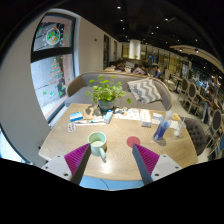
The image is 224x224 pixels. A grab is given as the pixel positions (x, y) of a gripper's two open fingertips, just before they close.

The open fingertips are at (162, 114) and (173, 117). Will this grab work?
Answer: Yes

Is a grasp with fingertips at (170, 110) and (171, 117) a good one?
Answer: No

